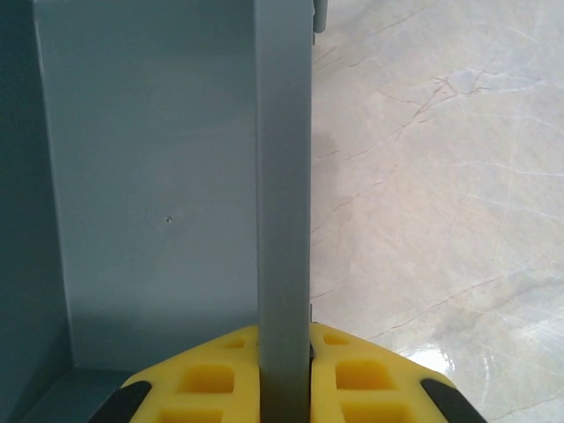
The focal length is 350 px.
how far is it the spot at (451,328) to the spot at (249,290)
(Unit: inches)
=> They're about 4.4 in apart.
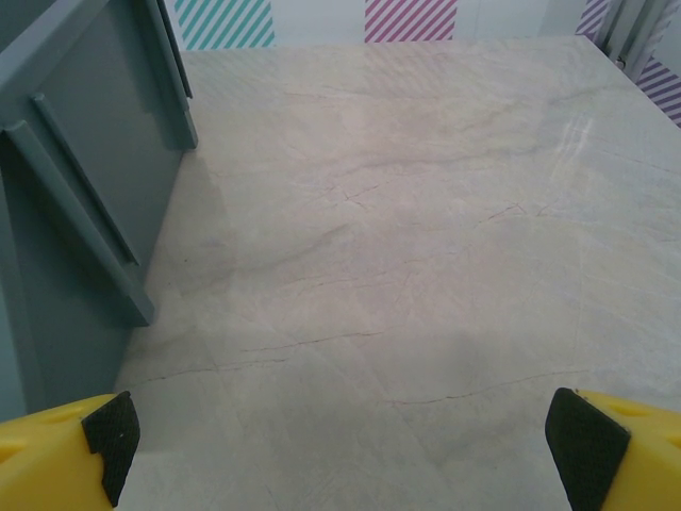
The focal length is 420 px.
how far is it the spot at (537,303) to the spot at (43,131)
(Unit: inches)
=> They're about 8.2 in apart.
